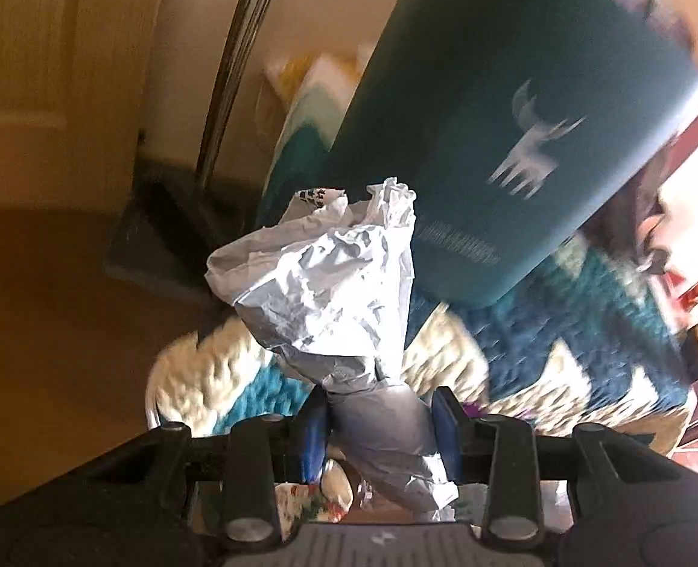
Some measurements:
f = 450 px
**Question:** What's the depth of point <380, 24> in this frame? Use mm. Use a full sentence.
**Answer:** Point <380, 24> appears at a camera distance of 610 millimeters.

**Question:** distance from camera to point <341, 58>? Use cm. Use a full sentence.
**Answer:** The depth of point <341, 58> is 65.1 centimeters.

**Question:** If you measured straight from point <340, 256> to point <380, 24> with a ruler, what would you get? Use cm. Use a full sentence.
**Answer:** The actual distance between point <340, 256> and point <380, 24> is close to 63.5 centimeters.

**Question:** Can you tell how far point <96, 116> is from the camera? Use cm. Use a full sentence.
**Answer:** Point <96, 116> sits 59.3 centimeters from the camera.

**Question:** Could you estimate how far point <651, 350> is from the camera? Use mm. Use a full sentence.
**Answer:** The distance from the camera to point <651, 350> is 506 millimeters.

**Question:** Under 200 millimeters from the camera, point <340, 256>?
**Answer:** yes

